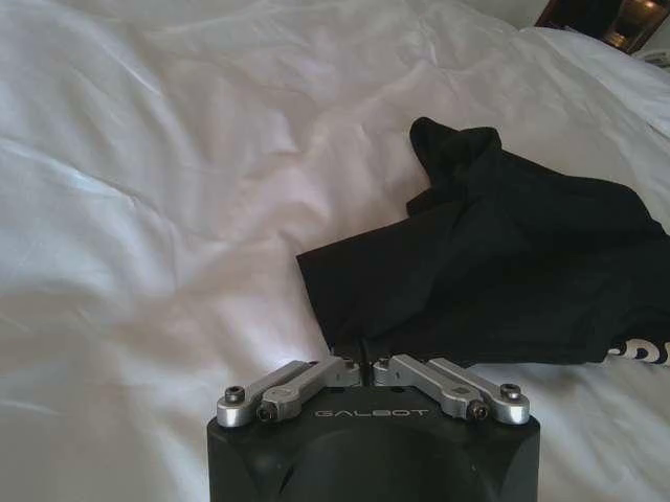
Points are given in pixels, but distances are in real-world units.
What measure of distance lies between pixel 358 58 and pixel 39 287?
1.629ft

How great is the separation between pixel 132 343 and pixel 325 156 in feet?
0.672

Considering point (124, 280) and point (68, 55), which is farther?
point (68, 55)

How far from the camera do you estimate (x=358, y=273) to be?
0.248m

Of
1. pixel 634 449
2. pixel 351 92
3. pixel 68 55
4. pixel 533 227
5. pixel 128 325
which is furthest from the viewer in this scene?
pixel 351 92

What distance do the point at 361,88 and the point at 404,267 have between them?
31.5cm

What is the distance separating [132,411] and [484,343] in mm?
197

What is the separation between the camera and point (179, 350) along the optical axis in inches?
7.81

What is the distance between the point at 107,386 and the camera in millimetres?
177

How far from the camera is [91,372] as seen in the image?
0.178 metres

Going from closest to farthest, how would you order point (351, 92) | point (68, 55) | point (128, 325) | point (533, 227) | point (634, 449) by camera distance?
point (128, 325) < point (634, 449) < point (68, 55) < point (533, 227) < point (351, 92)

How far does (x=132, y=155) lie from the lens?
24.5 centimetres

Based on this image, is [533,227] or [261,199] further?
[533,227]

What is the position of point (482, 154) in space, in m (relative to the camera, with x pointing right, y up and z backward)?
(0.105, 0.074, -0.298)

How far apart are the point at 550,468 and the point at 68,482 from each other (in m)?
0.216

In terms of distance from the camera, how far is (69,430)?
0.163 m

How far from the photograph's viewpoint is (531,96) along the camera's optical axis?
74.9 cm

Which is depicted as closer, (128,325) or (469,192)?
(128,325)

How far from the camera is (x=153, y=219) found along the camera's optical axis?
0.234m

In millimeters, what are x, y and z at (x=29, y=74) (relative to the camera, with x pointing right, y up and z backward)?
(-178, 105, -238)

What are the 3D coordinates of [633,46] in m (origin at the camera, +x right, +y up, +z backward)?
(1.578, 1.115, -2.178)

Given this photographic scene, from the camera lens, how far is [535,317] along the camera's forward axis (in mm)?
270

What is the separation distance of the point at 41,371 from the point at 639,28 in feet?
9.282
